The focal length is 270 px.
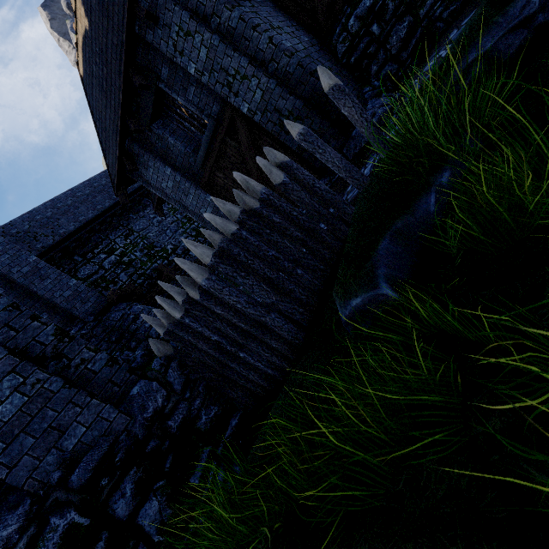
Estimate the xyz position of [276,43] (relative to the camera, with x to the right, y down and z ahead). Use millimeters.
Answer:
(46, -4922, 5844)

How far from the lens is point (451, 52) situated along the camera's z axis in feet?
11.8

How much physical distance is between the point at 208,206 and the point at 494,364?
8.86 metres

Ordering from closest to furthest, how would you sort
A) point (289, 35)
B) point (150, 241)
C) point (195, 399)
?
1. point (195, 399)
2. point (289, 35)
3. point (150, 241)

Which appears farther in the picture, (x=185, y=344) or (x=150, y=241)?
(x=150, y=241)

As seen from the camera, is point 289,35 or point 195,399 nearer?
point 195,399

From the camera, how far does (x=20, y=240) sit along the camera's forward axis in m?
15.3

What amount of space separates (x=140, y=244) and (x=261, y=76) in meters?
16.1

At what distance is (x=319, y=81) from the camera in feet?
19.8

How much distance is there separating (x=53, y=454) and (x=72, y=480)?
380 mm

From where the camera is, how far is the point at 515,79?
9.17 ft

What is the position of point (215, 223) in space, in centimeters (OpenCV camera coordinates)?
(-79, -69, 370)

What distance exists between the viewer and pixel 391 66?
23.3 ft

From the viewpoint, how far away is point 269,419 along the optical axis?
318 cm

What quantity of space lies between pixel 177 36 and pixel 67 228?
15304 millimetres

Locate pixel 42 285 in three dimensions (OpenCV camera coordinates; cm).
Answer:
(-777, 36, 920)

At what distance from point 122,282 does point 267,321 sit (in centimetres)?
1647

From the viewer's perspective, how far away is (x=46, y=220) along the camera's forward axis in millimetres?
16562

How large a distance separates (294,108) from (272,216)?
3.91 metres

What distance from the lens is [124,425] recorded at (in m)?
3.48

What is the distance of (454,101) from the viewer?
2570 mm

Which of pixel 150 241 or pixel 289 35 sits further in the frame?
pixel 150 241

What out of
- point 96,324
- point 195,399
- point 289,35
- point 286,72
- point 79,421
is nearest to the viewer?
point 79,421
